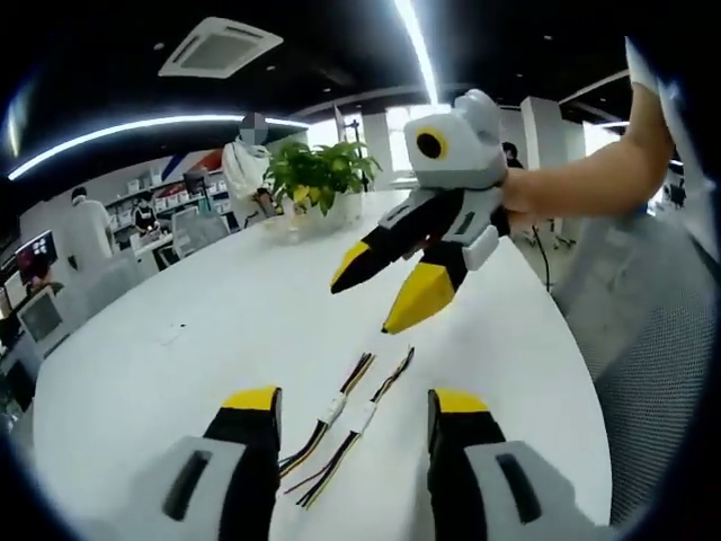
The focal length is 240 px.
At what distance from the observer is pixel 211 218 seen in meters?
2.36

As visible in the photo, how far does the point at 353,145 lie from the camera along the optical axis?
2.174ft

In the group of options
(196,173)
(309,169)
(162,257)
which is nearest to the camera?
(309,169)

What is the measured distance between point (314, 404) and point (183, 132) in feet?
18.10

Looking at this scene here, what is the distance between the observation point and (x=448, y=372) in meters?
0.21

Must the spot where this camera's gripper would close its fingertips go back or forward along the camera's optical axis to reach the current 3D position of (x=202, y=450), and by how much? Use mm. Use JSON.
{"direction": "back", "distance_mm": 82}

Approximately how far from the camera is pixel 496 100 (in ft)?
10.80

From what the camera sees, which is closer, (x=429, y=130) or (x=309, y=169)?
(x=429, y=130)

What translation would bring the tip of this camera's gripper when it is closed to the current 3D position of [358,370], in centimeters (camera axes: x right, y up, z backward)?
(0.3, -3.8, -10.0)

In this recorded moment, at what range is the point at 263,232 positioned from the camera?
0.97m

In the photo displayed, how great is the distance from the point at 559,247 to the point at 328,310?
3.31 m

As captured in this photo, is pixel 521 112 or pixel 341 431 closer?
pixel 341 431

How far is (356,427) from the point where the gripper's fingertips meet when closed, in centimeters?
8.4

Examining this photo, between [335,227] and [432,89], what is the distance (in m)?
4.65

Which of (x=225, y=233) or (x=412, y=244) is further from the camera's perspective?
(x=225, y=233)

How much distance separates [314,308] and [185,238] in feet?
8.49

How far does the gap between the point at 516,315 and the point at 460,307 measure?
81 mm

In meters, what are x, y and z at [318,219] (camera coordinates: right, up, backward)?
(-0.126, 0.193, -0.729)

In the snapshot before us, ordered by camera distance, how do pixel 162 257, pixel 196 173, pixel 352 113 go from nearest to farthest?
pixel 162 257
pixel 196 173
pixel 352 113

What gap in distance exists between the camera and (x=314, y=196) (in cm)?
65.9

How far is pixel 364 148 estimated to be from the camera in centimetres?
68.4

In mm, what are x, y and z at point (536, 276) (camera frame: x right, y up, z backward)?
(317, 7, -335)

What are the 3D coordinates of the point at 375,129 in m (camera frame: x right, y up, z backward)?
(0.403, 3.450, -4.641)

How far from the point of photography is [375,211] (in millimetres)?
1020

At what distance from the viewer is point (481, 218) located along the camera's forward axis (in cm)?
14.7

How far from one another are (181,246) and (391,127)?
4735 millimetres

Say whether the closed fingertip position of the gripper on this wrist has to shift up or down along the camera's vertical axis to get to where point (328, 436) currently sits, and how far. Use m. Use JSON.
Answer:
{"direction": "down", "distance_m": 0.077}
